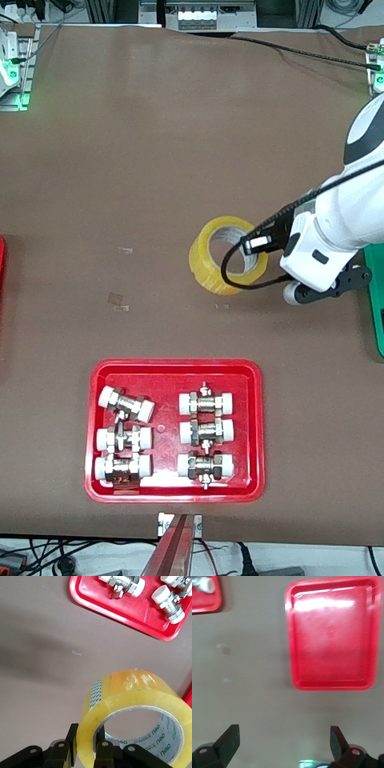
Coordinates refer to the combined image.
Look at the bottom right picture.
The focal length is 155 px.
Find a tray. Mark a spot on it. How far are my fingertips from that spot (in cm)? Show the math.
Where the fingertips would meet: pixel (286, 729), depth: about 16.4 cm
Tray: pixel (331, 636), depth: about 48.4 cm
Ahead = object depth - fingertip depth = 48.4 - 16.4 = 32.0 cm
Right of the fingertips: about 12.1 cm
Down from the fingertips: about -17.4 cm
Distance = sqrt(ahead^2 + right^2 + down^2) = sqrt(32.0^2 + 12.1^2 + (-17.4)^2) = 38.4 cm
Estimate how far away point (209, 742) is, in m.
0.698
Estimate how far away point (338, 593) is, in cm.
44.4
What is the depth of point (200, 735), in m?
0.692
